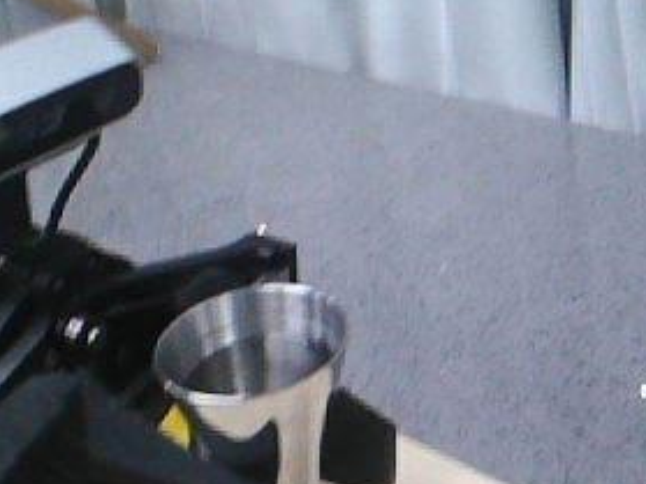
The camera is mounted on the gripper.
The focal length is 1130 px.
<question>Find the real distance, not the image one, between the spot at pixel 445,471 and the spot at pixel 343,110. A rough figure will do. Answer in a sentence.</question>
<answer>The direct distance between the spot at pixel 445,471 and the spot at pixel 343,110 works out to 431 millimeters.</answer>
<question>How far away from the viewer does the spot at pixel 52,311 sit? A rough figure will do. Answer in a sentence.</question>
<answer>The spot at pixel 52,311 lies at roughly 307 millimeters from the camera.</answer>
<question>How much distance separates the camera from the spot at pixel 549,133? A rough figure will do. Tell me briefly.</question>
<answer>The depth of the spot at pixel 549,133 is 753 millimeters.</answer>
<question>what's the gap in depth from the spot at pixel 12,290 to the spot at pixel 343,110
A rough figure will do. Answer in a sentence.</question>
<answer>How much farther the spot at pixel 343,110 is than the spot at pixel 12,290 from the camera: 538 millimeters.</answer>
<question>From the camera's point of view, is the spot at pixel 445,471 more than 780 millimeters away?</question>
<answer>No</answer>
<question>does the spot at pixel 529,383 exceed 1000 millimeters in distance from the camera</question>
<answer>No</answer>
